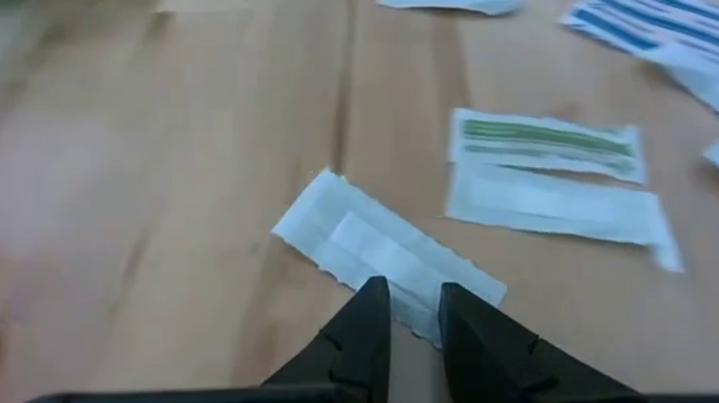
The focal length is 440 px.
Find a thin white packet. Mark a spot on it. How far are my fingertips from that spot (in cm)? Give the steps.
Where the fingertips would meet: at (422, 301), depth ≈ 11.0 cm
Thin white packet: at (510, 198), depth ≈ 12.5 cm
Ahead = object depth - fingertip depth = 12.5 - 11.0 = 1.5 cm
Right of the fingertips ≈ 2.7 cm
Down from the fingertips ≈ -2.6 cm
Total distance = √(ahead² + right² + down²) = √(1.5² + 2.7² + (-2.6)²) = 4.0 cm
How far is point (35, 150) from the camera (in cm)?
12.8
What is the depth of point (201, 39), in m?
0.158
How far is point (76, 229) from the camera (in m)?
0.114
